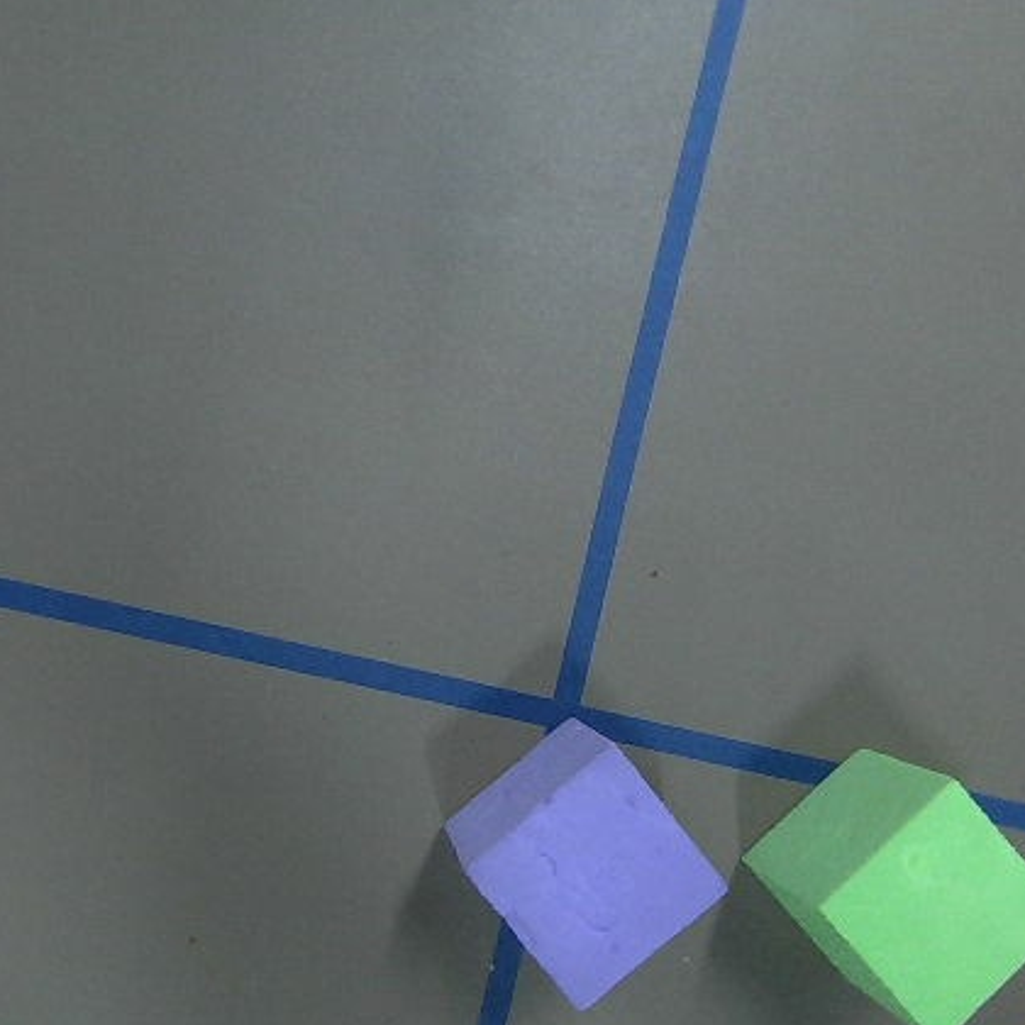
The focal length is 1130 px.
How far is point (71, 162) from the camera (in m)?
0.385
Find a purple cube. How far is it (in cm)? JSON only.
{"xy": [586, 855], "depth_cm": 34.3}
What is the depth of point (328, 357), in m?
0.392
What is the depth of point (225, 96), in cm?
38.9
